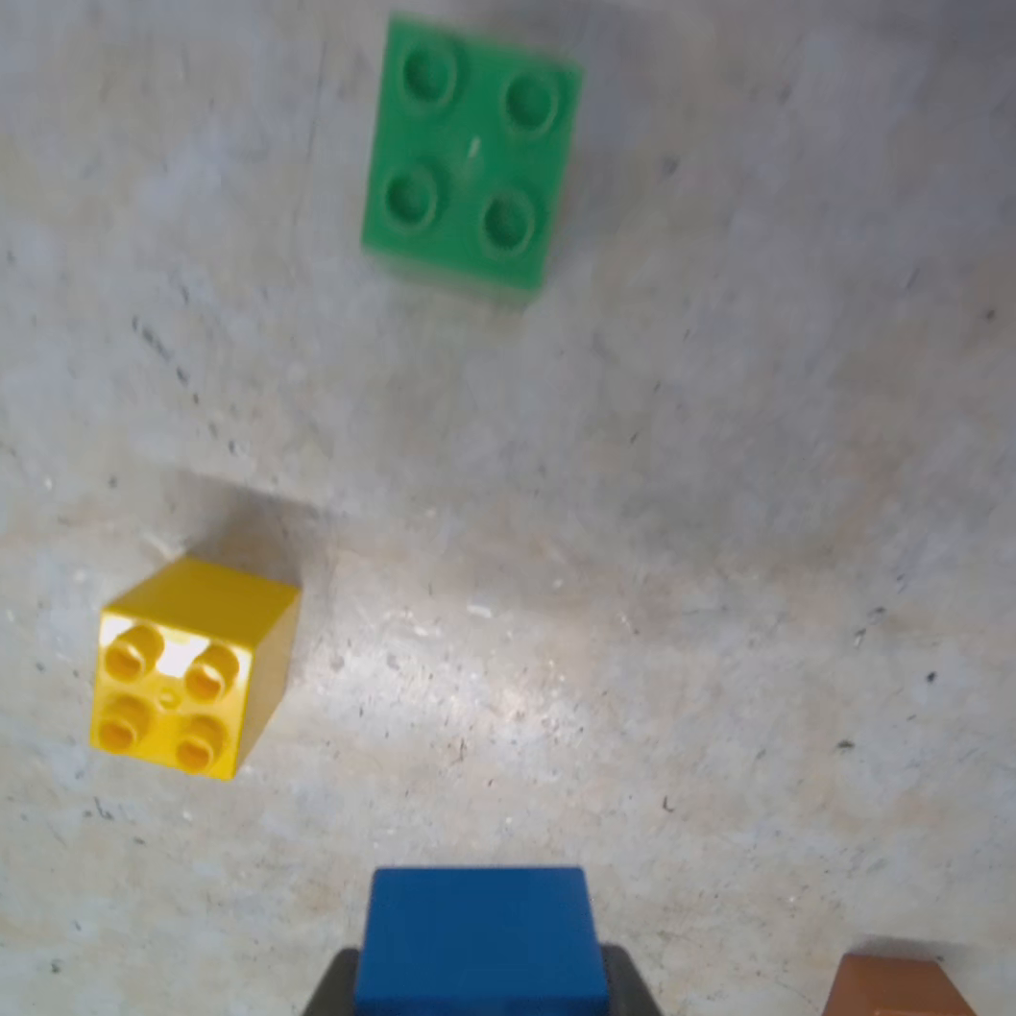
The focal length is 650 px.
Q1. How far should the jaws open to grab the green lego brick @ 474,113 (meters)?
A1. Approximately 0.030 meters.

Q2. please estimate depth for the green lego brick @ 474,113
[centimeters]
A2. I'd say 10.1 centimeters.

